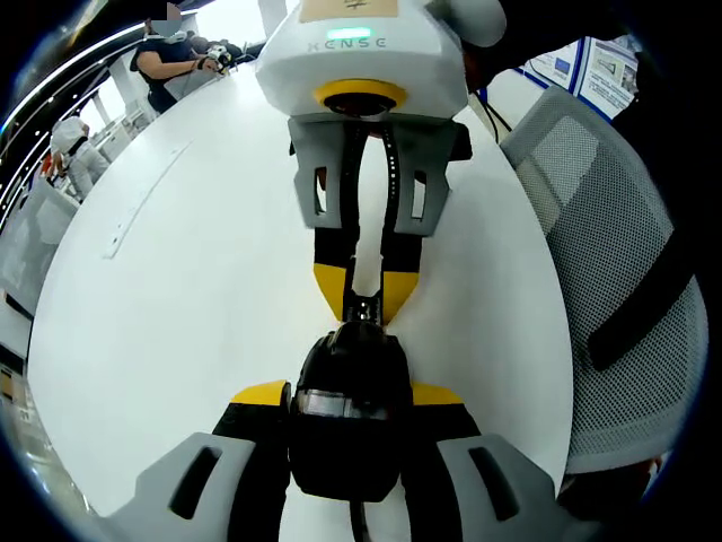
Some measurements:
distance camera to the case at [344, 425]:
2.7 in
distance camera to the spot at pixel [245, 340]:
6.7 in
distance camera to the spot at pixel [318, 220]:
5.3 in
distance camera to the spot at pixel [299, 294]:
7.4 in
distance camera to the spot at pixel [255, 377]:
6.2 in
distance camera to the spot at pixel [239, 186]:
10.2 in
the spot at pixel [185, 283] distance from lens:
7.8 in
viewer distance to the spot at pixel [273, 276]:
7.7 in
